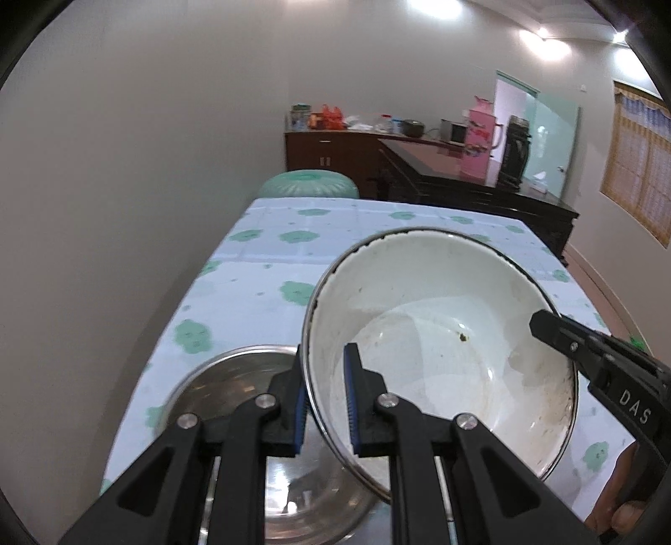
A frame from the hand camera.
Seen from the camera, the surface at (301, 122) lies further off than the surface at (472, 294) by about 82.6in.
For the surface at (534, 191) versus the surface at (243, 190), the deeper object is the surface at (243, 190).
Comparing the surface at (390, 362) and the surface at (292, 350), the smaller distance from the camera belongs to the surface at (390, 362).
The estimated depth of the surface at (253, 172) from the camera is 55.8in.
